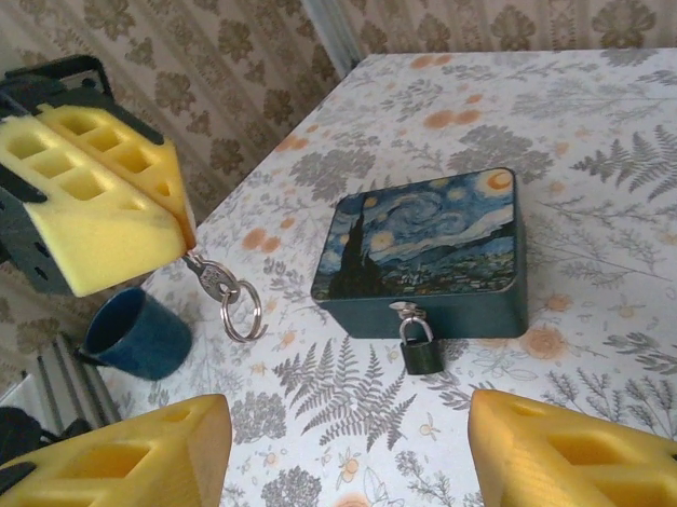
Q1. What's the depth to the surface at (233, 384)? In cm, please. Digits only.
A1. 45

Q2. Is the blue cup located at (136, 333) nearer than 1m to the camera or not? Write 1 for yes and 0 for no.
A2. 1

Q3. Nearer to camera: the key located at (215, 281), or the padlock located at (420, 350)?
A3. key

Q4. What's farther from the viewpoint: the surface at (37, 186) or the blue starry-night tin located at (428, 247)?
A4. blue starry-night tin located at (428, 247)

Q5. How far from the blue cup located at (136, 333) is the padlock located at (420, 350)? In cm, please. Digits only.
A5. 30

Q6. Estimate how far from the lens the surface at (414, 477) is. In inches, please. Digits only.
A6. 12

